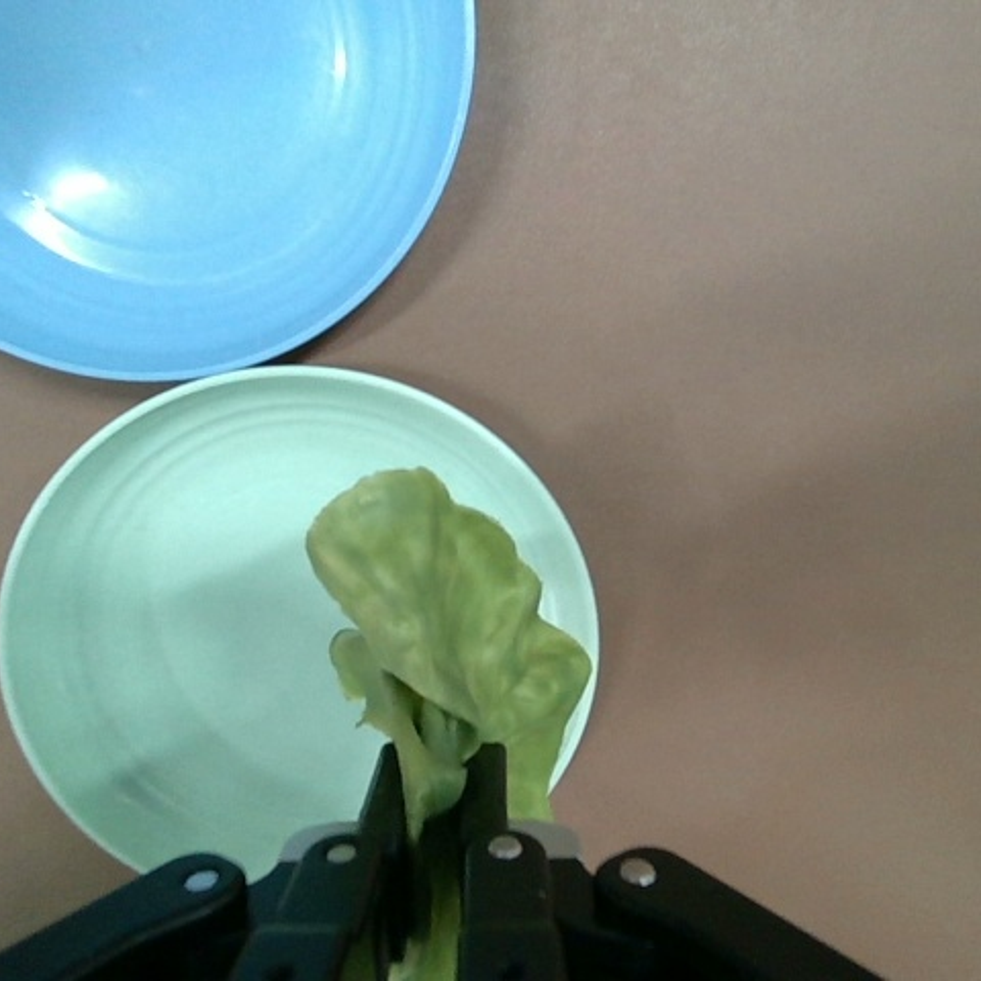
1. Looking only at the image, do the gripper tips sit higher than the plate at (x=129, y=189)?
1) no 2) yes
1
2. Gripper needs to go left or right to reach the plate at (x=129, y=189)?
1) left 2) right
1
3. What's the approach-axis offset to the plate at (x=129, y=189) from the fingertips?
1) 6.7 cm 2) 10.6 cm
2
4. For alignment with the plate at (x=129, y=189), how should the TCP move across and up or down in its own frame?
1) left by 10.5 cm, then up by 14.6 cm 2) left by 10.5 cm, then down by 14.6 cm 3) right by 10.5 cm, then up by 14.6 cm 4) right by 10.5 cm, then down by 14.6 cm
1
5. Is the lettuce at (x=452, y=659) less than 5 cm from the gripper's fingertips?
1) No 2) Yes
2
